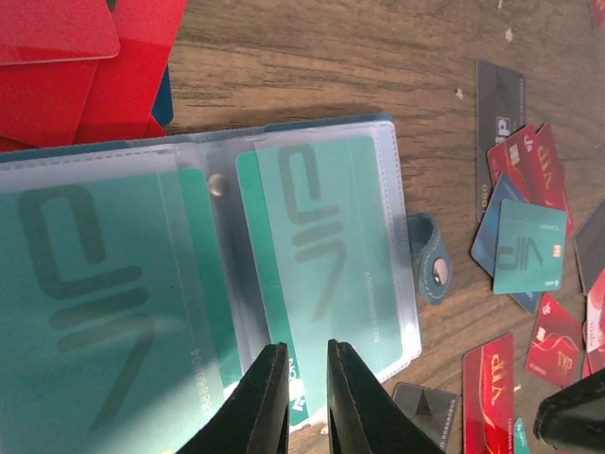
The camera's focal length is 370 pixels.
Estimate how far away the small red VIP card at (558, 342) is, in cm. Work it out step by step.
Real size ≈ 5.3 cm
Opposite edges: (548, 382), (566, 311)
Apparent size = √((566 − 548)² + (382 − 311)²) = 73 px
Distance = focal length × real size ÷ apparent size = 370 × 5.3 ÷ 73 = 26.9 cm
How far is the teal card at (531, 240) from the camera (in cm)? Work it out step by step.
Real size ≈ 5.4 cm
Opposite edges: (526, 291), (535, 205)
Apparent size = √((535 − 526)² + (291 − 205)²) = 86 px
Distance = focal length × real size ÷ apparent size = 370 × 5.4 ÷ 86 = 23.2 cm
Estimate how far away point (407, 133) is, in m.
0.162
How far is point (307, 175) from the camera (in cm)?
11.2
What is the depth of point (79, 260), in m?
0.080
